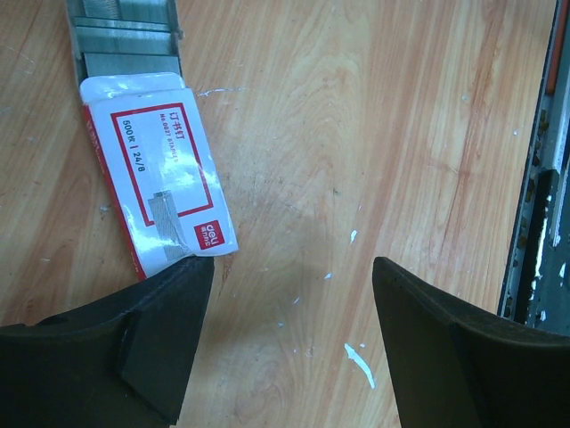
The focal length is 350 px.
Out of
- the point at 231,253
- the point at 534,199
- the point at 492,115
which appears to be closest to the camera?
the point at 231,253

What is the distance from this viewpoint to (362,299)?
0.626 ft

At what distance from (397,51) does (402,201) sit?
0.088 m

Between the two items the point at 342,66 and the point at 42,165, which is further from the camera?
the point at 342,66

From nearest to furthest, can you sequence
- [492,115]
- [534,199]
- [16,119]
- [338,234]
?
[16,119] < [338,234] < [492,115] < [534,199]

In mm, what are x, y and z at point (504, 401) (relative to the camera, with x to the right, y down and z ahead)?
(36, 31, 58)

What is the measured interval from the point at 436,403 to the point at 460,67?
0.220 meters

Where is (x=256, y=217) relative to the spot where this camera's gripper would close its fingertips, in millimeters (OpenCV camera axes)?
(-15, -19, 14)

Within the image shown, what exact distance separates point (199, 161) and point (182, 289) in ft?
0.170

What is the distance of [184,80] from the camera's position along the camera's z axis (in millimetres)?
149

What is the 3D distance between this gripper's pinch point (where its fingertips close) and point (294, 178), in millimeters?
44

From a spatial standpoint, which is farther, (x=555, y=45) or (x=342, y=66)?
(x=555, y=45)

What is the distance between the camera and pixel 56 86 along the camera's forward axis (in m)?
0.128

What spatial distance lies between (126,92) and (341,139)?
0.105m

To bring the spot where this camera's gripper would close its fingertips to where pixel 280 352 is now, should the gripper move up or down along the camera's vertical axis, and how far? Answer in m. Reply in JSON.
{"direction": "down", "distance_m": 0.047}

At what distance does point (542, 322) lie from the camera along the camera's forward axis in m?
0.270

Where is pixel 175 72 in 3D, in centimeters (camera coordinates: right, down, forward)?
(-4.5, -5.7, 13.7)

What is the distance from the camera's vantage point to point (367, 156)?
0.633ft

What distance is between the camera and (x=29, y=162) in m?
0.124

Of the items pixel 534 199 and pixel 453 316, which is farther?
pixel 534 199

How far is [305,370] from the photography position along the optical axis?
0.174 m

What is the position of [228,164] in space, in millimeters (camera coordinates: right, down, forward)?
(-28, -24, 157)

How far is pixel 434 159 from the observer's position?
216 millimetres

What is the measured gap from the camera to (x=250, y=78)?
162mm

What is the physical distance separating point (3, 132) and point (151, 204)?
0.056 m

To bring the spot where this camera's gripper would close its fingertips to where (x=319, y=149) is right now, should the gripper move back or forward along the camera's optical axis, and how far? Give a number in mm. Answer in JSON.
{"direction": "forward", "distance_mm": 30}
